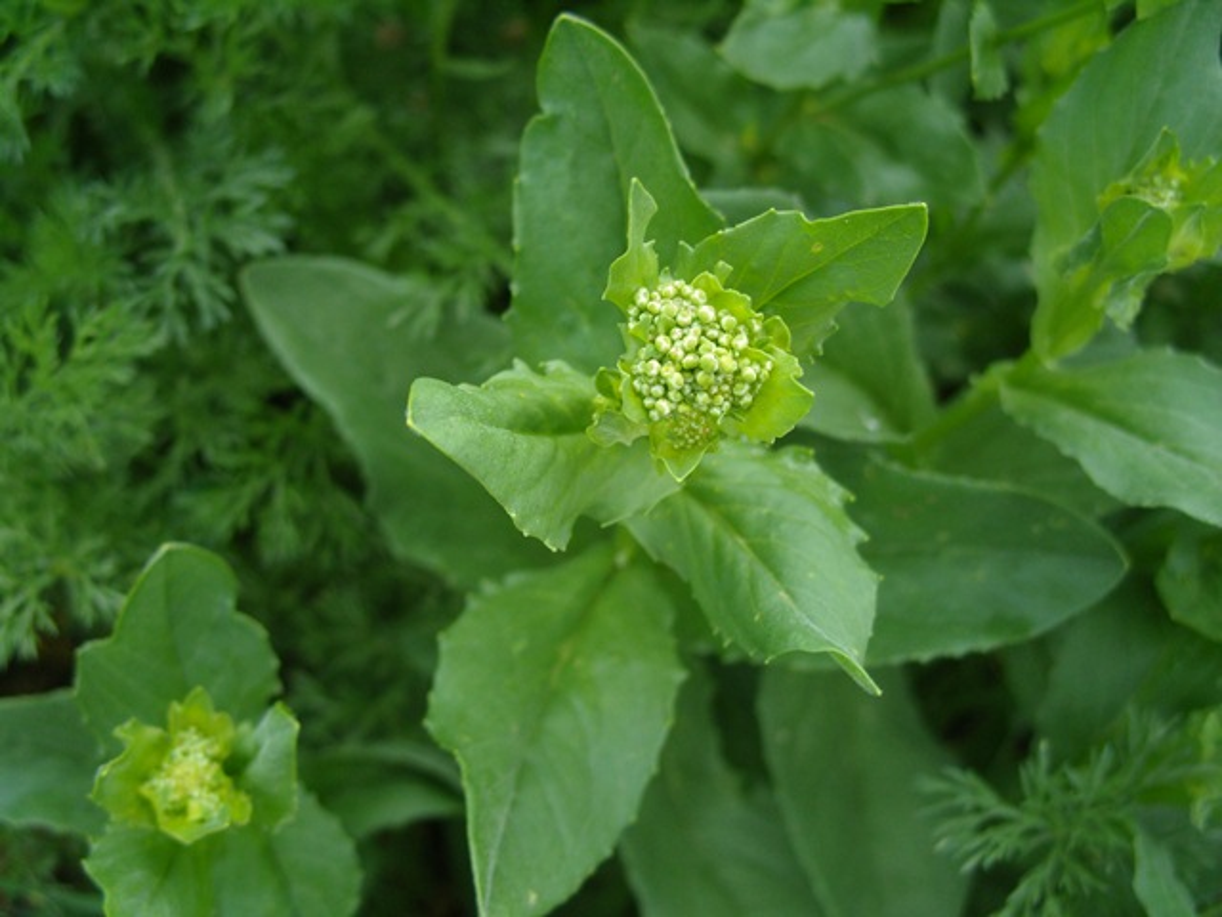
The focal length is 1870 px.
- the flower bud cluster at x=694, y=362 z distance from camera: 17.1cm
- spatial distance the leafy bract at x=589, y=195 to the flower bud cluster at x=694, y=362: 3.4cm
- the leafy bract at x=589, y=195 est. width: 2.1cm
- grip width for the flower bud cluster at x=694, y=362: 1.5cm
